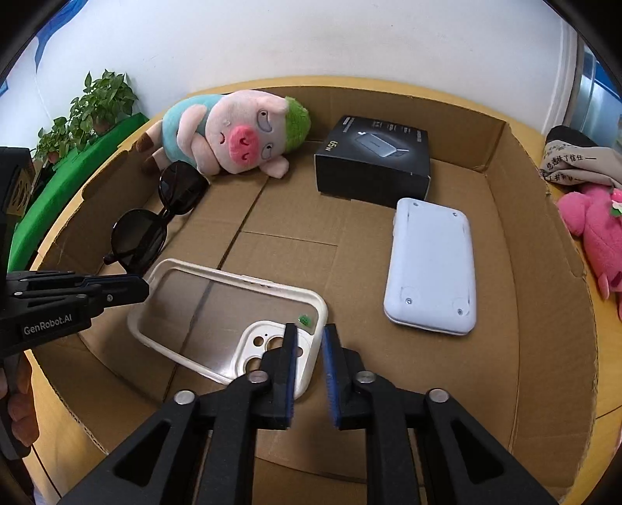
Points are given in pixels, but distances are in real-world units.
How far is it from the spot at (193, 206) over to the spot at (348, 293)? approx 7.3 inches
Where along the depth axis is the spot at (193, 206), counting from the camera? It's about 9.1 inches away.
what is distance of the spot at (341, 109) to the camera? Depth: 9.0 inches.
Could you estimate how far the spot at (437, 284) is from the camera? About 5.3 inches.
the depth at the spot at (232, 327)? I'd say 6.3 inches.
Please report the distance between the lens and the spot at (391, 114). 8.4 inches, roughly.
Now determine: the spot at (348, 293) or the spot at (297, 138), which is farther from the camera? That would be the spot at (297, 138).
